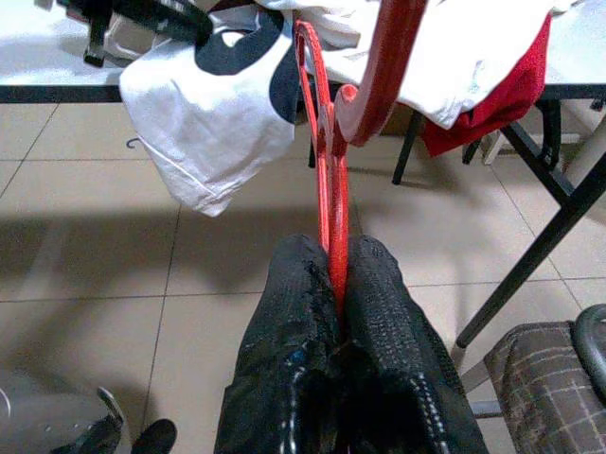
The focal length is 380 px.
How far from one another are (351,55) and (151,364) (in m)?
0.861

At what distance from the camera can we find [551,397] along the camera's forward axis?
0.455 meters

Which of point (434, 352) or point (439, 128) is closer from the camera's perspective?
point (434, 352)

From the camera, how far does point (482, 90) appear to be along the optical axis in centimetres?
30.8

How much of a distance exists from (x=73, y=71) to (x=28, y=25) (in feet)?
0.350

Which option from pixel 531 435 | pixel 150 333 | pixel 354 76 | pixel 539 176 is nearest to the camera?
pixel 354 76

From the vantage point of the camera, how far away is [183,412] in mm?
844

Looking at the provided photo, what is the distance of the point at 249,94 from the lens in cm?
31.3

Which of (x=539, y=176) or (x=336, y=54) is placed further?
(x=539, y=176)

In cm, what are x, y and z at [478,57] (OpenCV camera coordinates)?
(14.2, -13.1, 30.2)

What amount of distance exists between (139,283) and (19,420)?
28.84 inches

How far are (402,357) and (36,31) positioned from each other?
432 mm

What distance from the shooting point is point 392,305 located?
0.065 meters

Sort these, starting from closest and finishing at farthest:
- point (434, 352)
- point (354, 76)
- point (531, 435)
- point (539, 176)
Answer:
point (434, 352) < point (354, 76) < point (531, 435) < point (539, 176)

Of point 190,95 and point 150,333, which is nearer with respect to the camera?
point 190,95

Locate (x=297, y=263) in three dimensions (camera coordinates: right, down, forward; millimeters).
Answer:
(0, 8, 75)

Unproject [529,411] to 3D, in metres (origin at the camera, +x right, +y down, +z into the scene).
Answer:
(0.282, 0.231, 0.468)

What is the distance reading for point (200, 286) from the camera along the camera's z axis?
1.060 meters

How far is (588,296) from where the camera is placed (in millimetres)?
1106

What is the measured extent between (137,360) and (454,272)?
0.881 m

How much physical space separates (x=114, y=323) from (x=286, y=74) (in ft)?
2.915

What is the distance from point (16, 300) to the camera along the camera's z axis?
101.1 cm

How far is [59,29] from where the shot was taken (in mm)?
355
